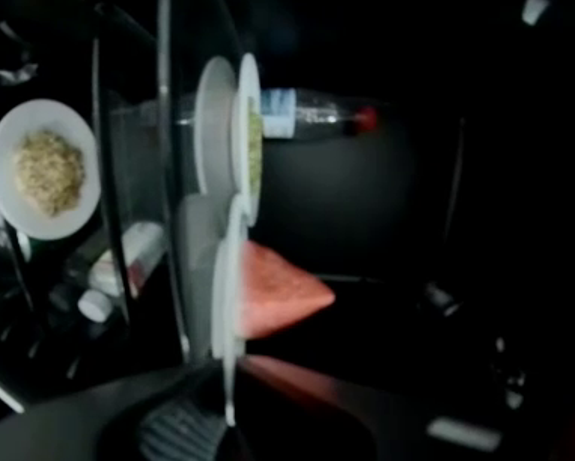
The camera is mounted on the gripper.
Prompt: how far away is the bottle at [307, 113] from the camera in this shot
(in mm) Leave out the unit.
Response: 283

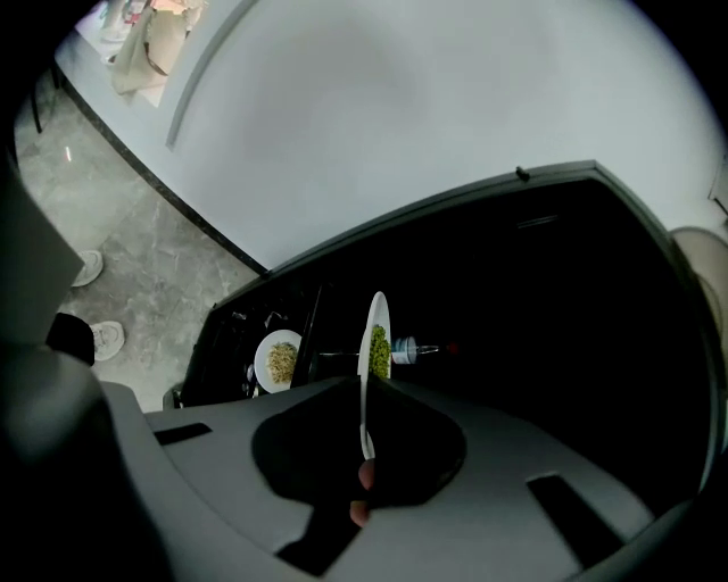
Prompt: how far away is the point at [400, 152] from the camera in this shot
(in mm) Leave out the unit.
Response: 349

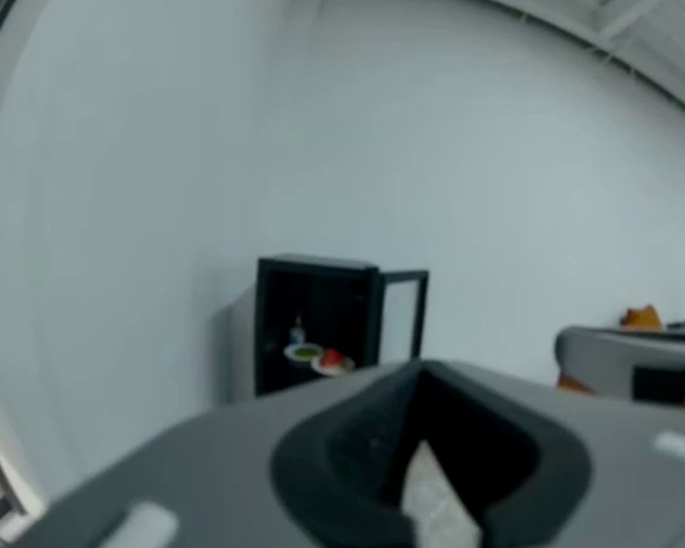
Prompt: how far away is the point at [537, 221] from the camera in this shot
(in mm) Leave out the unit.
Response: 1162

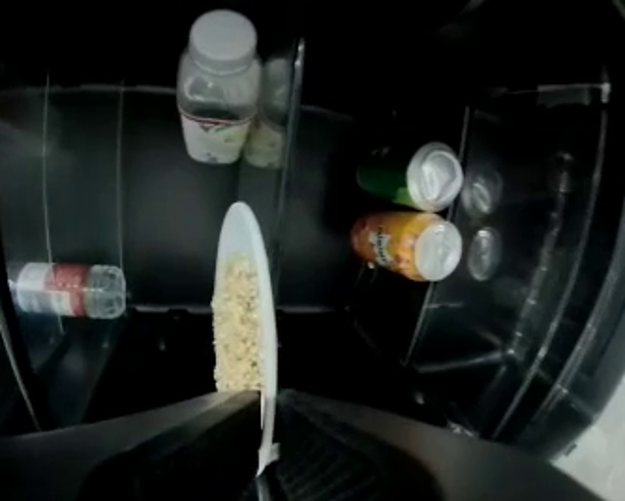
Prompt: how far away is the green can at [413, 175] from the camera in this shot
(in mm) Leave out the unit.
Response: 272

